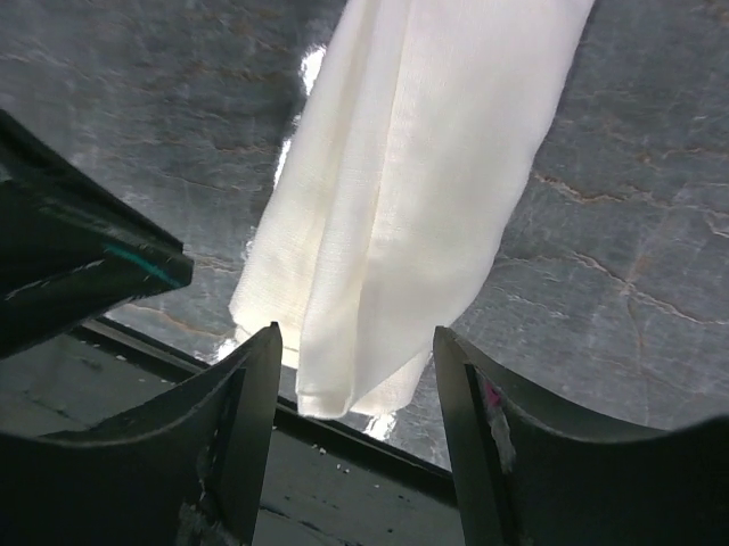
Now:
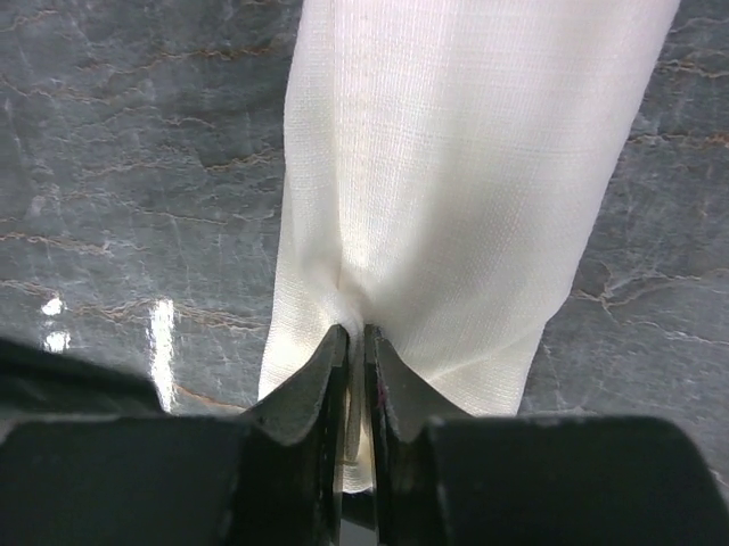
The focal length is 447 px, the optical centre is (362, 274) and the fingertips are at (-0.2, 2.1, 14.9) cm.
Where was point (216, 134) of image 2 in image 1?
[229, 128]
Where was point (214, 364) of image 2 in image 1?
[197, 297]
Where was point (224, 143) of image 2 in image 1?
[234, 135]
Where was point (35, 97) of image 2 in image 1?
[95, 81]
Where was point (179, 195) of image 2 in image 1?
[193, 166]
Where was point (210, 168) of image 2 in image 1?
[220, 151]
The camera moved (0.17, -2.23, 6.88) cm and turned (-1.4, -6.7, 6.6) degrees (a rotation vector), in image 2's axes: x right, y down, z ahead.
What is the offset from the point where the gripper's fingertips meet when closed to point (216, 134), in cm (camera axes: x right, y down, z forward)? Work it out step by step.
In image 1: (229, 128)
Lens distortion: small
Without the rotation = (229, 128) rotated by (1.4, 6.7, -6.6) degrees = (267, 133)
Parallax in x = 267 − 216 = 51 px
Pixels from centre = 267 − 362 = -95 px
Depth = (focal length × move right − pixels from centre × move ahead) / parallax = (447 × 0.17 − (-95) × 6.88) / 51 = (75.99 − (-653.6)) / 51 = 729.59 / 51 = 14.3 cm
Right of the camera = (x − centre x) × depth / focal length = (216 − 362) × 14.3 / 447 = -4.7 cm
Down from the camera = (y − centre y) × depth / focal length = (134 − 274) × 14.3 / 447 = -4.5 cm
Offset = (right, down, depth) − fingertips = (-4.7, -4.5, 14.3) − (-0.2, 2.1, 14.9) = (-4.5, -6.6, -0.6) cm
Would closing now pinch that exact spot? no
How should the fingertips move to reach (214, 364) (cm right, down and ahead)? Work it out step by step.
In image 1: (197, 297)
Lens distortion: small
Without the rotation = (197, 297) rotated by (1.4, 6.7, -6.6) degrees = (257, 301)
Parallax in y = 301 − 364 = -63 px
Pixels from centre = 301 − 274 = 27 px
Depth = (focal length × move down − pixels from centre × move ahead) / parallax = (447 × (-2.23) − 27 × 6.88) / (-63) = (-996.81 − 185.76) / (-63) = -1182.57 / (-63) = 18.8 cm
Right of the camera = (x − centre x) × depth / focal length = (214 − 362) × 18.8 / 447 = -6.2 cm
Down from the camera = (y − centre y) × depth / focal length = (364 − 274) × 18.8 / 447 = 3.8 cm
Offset = (right, down, depth) − fingertips = (-6.2, 3.8, 18.8) − (-0.2, 2.1, 14.9) = (-6.0, 1.7, 3.9) cm
Would closing now pinch that exact spot? no
